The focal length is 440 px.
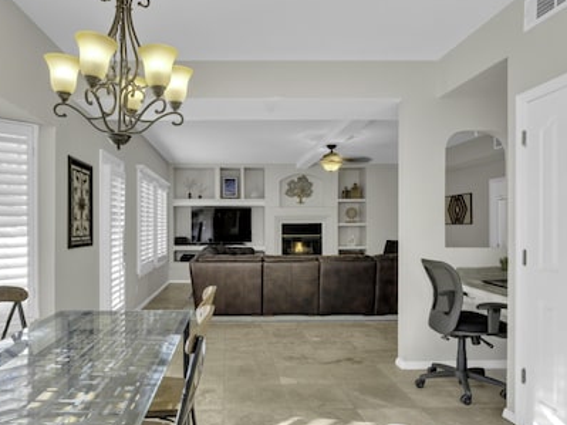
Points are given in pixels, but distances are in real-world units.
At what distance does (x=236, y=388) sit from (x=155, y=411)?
1495 millimetres

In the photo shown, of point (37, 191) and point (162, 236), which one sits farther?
point (162, 236)

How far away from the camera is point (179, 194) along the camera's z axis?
32.2ft

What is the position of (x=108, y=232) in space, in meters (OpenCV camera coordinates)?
(-1.97, 0.22, 4.78)

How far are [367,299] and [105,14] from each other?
4.64 meters

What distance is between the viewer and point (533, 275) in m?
2.93

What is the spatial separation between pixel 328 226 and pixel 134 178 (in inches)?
201

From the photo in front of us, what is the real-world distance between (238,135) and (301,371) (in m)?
4.18

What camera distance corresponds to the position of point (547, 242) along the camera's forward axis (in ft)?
9.24

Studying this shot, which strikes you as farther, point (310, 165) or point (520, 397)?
point (310, 165)

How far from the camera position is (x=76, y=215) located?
3750mm

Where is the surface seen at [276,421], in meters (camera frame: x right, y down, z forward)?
(-0.05, 1.37, 2.86)

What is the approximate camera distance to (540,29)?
295 cm

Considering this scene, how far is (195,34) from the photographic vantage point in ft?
11.2

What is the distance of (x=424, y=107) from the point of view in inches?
165

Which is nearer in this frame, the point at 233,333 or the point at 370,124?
the point at 233,333

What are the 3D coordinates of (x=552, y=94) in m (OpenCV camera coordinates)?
(1.52, -0.67, 2.81)

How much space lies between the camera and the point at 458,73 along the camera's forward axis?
3.87 meters

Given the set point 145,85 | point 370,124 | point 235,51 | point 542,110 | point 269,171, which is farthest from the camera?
point 269,171

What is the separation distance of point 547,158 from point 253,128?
435cm

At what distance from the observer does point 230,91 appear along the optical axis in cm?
394

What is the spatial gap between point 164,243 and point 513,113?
22.5ft

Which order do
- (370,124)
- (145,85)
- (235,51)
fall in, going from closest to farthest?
(145,85) → (235,51) → (370,124)
